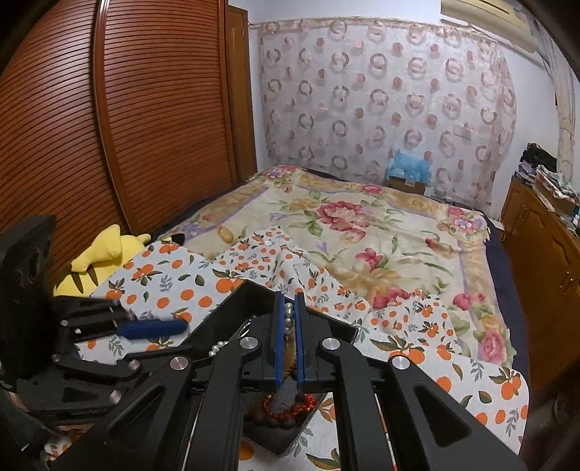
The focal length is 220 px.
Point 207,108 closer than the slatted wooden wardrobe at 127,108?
No

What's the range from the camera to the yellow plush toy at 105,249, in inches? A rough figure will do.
About 20 inches.

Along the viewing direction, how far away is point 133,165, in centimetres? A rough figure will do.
Estimated at 70 centimetres.

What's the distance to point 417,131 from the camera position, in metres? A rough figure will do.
Its depth is about 1.43 metres.

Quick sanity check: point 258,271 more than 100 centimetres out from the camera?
No

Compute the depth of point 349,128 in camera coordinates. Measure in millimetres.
I'd estimate 1690 millimetres.

